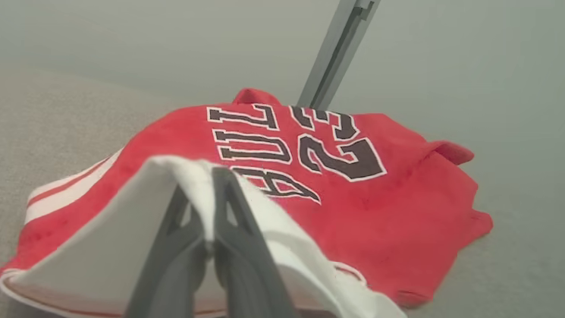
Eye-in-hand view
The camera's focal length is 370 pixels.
- Say how far pixel column 99, row 117 is from pixel column 20, row 54. I need it in mm. Reply in plain English.
- Around 446 mm, point to point.
- How far does the camera sit from pixel column 36, row 17 in mm? Reply in plain English.
- Close to 581 mm.
- Pixel column 36, row 17 and pixel column 378, row 89: distance in mm? Reply in plain English.
- About 667 mm, straight-line.
- Estimate how far from the lens pixel column 378, row 89 is. I need it in mm. Reply in plain English.
- It's 804 mm away.
